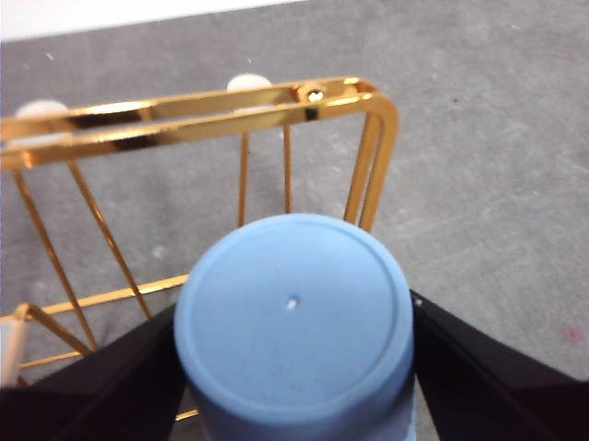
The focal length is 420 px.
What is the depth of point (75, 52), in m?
0.503
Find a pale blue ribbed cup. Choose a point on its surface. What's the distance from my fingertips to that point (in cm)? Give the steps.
Where the fingertips would meet: at (301, 305), depth: about 13.3 cm
Pale blue ribbed cup: at (293, 322), depth: about 9.2 cm
Ahead = object depth - fingertip depth = 9.2 - 13.3 = -4.1 cm
Right of the fingertips: about -0.2 cm
Down from the fingertips: about -0.5 cm
Distance = sqrt(ahead^2 + right^2 + down^2) = sqrt((-4.1)^2 + (-0.2)^2 + (-0.5)^2) = 4.1 cm
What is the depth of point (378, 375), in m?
0.085
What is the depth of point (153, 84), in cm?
46.5
